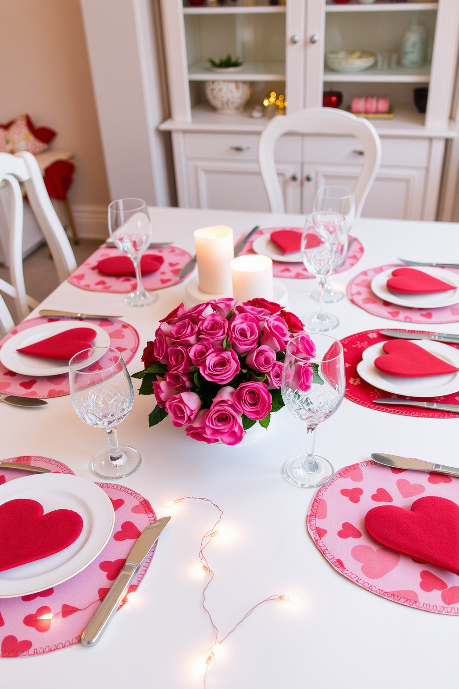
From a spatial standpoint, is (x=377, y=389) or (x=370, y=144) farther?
(x=370, y=144)

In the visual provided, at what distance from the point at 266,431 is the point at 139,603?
0.32m

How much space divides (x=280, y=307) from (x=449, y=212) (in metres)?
2.05

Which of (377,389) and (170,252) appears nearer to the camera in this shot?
(377,389)

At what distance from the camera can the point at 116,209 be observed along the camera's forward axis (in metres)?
1.19

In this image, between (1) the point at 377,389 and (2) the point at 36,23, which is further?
(2) the point at 36,23

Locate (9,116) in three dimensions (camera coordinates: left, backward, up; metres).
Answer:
(1.26, -3.21, 1.31)

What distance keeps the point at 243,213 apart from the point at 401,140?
3.96ft

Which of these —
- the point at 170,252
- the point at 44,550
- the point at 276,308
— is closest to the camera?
the point at 44,550

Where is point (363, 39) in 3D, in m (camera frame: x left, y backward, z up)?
(-0.63, -2.60, 1.42)

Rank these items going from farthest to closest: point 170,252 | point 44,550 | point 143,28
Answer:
point 143,28, point 170,252, point 44,550

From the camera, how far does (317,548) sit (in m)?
0.66

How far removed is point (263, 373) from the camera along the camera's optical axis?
2.45 feet

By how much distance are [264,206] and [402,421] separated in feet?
6.87

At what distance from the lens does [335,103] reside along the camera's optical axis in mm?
2545

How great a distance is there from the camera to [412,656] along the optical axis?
1.82 ft

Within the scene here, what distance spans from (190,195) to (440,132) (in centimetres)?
120

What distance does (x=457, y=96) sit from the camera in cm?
237

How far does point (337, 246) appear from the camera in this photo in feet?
3.46

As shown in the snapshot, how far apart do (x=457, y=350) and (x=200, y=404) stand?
49 cm

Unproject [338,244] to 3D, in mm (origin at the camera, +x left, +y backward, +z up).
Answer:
(-206, -1053, 188)

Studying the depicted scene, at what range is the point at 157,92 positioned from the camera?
2676 mm

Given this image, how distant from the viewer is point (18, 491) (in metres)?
0.74
